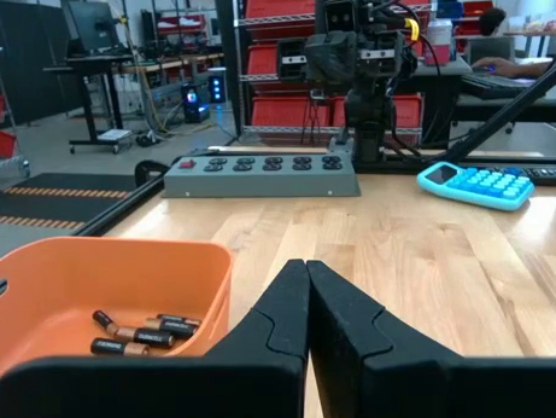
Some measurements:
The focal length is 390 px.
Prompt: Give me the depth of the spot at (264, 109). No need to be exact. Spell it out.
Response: Two hundred seventy centimetres

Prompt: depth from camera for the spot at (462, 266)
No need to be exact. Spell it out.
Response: Forty-three centimetres

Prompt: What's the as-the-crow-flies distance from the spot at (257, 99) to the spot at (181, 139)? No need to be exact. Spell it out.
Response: One hundred eighty-eight centimetres

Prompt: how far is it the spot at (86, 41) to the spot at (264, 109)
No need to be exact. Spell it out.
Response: Two hundred twenty-one centimetres

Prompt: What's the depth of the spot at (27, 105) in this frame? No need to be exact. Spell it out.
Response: Four hundred fifty-five centimetres

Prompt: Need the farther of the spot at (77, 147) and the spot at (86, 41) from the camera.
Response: The spot at (77, 147)

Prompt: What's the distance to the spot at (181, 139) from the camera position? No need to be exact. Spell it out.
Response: Four hundred thirty-two centimetres

